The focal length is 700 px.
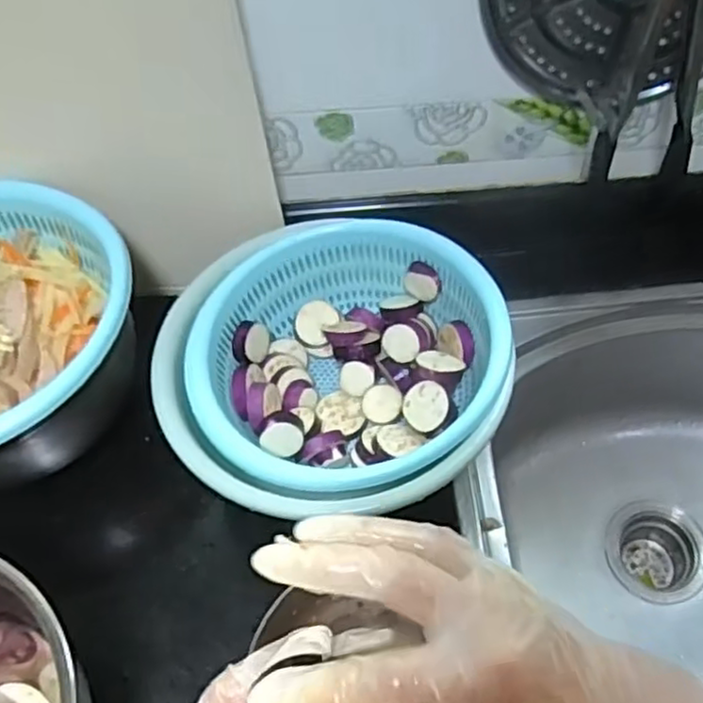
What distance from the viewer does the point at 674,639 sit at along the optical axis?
63.6cm

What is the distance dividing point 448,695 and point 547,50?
1.528 feet

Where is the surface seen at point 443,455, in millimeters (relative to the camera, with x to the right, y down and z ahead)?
(64, 71, 467)

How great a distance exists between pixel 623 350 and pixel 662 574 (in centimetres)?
25.7

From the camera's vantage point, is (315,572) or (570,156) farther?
(570,156)

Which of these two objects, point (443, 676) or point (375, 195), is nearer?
point (443, 676)

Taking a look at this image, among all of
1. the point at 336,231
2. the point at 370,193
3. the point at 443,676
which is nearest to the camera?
the point at 443,676

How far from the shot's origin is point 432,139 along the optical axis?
1.913 ft

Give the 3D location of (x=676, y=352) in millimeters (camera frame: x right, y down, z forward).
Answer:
(361, 2, 726)

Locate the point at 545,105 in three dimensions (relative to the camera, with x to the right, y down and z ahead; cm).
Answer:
(16.0, -20.0, 56.0)

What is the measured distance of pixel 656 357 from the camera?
737 mm

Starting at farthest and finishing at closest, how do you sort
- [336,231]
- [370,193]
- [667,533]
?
[667,533] > [370,193] > [336,231]

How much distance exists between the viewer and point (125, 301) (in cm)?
50.9

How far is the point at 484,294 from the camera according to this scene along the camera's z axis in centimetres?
51.2

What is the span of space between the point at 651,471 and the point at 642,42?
0.461 m

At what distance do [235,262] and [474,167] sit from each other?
8.80 inches

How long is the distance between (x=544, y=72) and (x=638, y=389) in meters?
0.385

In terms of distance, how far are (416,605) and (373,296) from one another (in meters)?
0.380

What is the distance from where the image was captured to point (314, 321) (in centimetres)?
59.3

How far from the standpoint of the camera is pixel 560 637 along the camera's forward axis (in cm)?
25.0

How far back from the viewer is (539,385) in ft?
2.417

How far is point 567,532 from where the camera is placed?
0.701 meters
